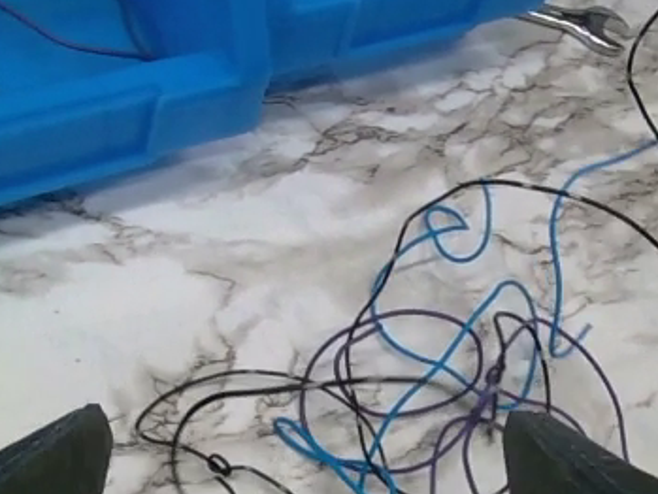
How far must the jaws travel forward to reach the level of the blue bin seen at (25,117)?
about 10.8 cm
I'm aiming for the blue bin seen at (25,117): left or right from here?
left
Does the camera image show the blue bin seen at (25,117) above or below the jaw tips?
above
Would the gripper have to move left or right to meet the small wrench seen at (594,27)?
right
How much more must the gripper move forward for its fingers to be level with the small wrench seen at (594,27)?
about 29.3 cm
